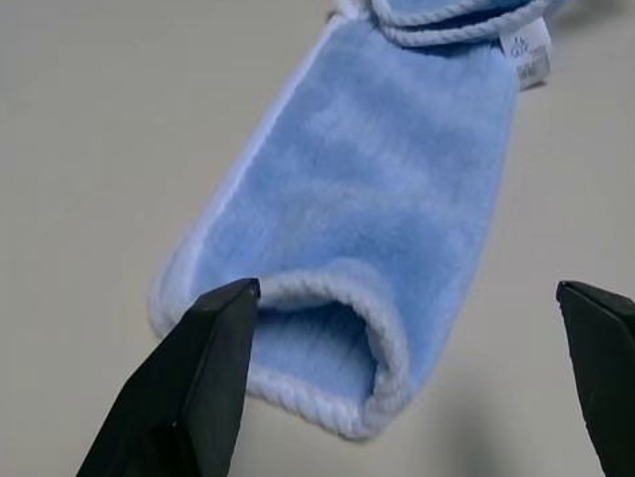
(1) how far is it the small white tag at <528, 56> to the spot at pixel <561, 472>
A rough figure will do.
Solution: 16 cm
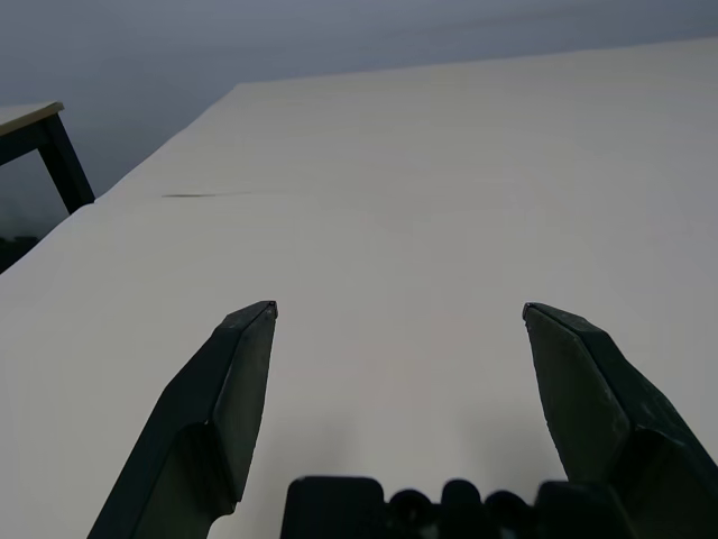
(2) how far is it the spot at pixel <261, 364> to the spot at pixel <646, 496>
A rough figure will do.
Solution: 8 cm
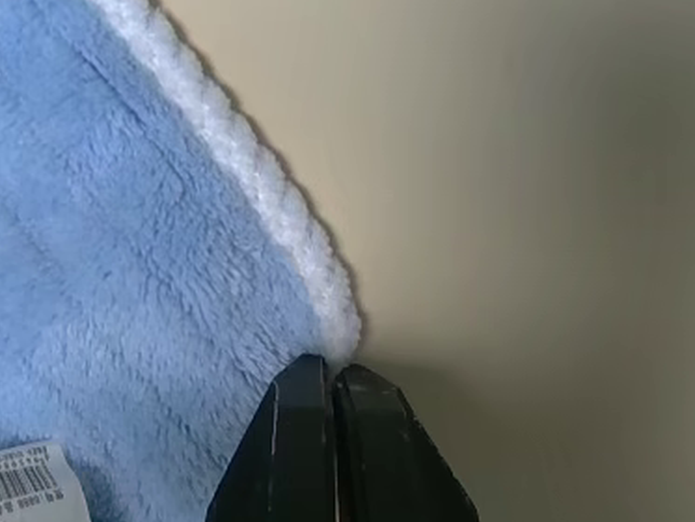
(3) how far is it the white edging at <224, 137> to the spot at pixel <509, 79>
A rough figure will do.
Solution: 5 cm
